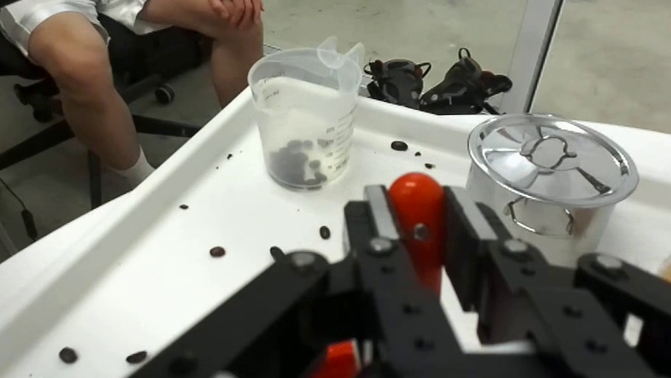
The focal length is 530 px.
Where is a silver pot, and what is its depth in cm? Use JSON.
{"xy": [552, 172], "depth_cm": 31.8}
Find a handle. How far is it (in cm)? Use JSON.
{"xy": [509, 207], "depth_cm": 31.6}
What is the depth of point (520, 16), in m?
2.364
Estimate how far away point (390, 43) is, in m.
2.175
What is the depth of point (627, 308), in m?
0.113
